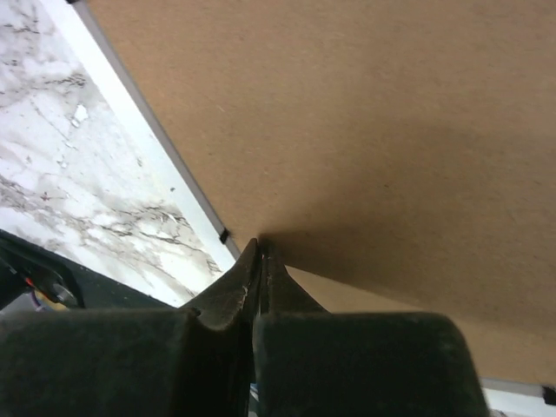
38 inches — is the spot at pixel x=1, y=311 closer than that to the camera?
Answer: yes
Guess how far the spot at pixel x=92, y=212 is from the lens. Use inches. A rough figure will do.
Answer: 9 inches
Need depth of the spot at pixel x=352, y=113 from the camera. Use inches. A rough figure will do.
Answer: 4 inches
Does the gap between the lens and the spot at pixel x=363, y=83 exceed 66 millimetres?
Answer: yes
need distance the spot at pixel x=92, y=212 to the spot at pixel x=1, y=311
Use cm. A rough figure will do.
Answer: 31 centimetres
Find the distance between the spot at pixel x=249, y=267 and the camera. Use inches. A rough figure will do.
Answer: 5 inches
